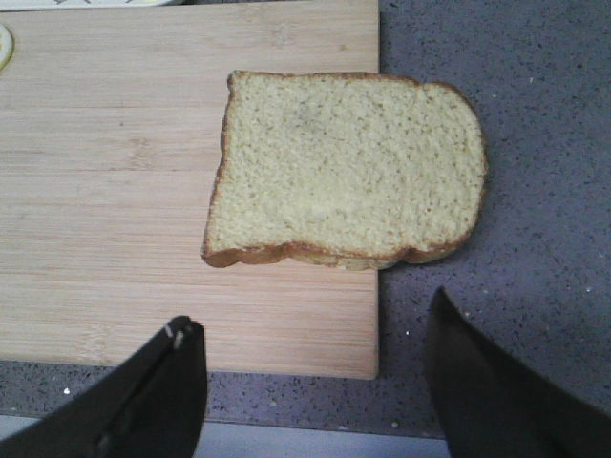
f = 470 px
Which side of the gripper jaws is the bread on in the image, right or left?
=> right
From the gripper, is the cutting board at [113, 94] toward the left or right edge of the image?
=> left
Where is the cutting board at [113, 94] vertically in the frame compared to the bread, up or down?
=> up
